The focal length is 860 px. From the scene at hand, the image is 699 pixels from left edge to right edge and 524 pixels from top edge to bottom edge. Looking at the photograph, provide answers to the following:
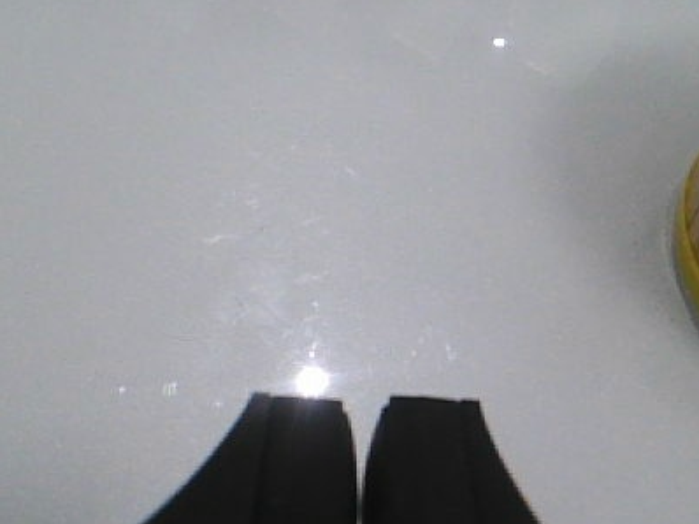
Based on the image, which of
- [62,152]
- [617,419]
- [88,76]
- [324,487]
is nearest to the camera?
[324,487]

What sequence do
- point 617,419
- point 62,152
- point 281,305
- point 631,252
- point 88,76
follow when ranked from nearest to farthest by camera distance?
1. point 617,419
2. point 281,305
3. point 631,252
4. point 62,152
5. point 88,76

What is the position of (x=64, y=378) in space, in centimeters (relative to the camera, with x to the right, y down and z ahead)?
(-11.9, 4.9, 36.3)

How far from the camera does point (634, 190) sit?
17.38 inches

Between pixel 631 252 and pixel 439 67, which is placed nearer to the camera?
pixel 631 252

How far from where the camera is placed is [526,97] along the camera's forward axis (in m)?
0.486

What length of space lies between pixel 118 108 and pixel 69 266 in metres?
0.111

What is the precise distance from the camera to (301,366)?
370 mm

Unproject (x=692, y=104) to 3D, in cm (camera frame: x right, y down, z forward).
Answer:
(19.4, -8.9, 48.6)

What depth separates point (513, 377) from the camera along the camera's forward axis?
369mm

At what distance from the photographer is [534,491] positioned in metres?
0.336

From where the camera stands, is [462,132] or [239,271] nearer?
[239,271]

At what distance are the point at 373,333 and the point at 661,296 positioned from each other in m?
0.136

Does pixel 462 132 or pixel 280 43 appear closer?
pixel 462 132

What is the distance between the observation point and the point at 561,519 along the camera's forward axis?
1.080ft

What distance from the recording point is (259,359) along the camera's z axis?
371mm

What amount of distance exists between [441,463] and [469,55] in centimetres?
44.3

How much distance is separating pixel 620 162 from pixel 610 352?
0.123 meters

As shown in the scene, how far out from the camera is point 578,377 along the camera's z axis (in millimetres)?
369

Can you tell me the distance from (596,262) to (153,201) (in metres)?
0.217

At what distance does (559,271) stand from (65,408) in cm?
22.8

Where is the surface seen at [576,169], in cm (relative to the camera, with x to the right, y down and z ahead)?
(11.9, -4.8, 45.0)

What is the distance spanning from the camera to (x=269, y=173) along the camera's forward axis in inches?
17.42
